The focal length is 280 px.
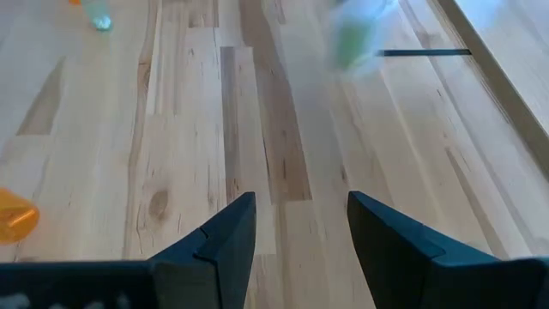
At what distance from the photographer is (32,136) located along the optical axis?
0.290 meters

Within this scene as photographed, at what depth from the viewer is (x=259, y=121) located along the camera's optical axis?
0.333 metres

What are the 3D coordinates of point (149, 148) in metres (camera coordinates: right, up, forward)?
(-0.141, 0.008, 0.301)

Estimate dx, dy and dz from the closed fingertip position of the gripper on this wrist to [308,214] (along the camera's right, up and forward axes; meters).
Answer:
(0.019, -0.041, 0.173)

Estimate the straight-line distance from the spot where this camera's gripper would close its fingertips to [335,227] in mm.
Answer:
183

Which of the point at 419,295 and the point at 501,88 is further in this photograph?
the point at 501,88

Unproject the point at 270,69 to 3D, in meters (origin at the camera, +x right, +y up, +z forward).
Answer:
(-0.012, 0.115, 0.377)

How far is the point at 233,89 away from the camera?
35.3 centimetres

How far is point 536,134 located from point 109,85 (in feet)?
1.780

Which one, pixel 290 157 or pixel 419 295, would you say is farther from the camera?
pixel 290 157

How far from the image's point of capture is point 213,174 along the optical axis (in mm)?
294

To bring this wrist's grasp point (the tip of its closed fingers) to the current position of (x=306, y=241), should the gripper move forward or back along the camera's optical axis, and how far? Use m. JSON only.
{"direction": "forward", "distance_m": 0.156}

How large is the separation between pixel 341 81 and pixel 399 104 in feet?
0.270

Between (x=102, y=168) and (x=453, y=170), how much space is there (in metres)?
0.391

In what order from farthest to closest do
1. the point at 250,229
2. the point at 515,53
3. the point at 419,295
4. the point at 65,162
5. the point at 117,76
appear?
1. the point at 515,53
2. the point at 117,76
3. the point at 65,162
4. the point at 250,229
5. the point at 419,295

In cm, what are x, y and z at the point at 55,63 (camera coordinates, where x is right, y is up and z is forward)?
(-27.8, 11.4, 34.1)

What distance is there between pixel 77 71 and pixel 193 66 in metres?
0.139

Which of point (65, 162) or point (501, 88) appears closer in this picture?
point (65, 162)

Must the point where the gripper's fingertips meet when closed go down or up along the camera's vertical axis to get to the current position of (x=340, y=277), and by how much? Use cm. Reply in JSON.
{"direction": "down", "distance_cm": 9.3}

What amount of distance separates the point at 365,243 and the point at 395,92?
0.341 m

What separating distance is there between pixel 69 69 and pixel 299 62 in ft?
0.962

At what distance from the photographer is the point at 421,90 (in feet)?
1.277

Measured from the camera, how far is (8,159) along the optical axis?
276mm

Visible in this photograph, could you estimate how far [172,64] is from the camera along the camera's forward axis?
36.1 cm

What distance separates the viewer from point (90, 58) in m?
0.350

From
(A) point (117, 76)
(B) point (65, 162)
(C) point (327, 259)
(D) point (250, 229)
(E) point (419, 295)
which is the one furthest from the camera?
(A) point (117, 76)

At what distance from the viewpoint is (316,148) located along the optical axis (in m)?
0.325
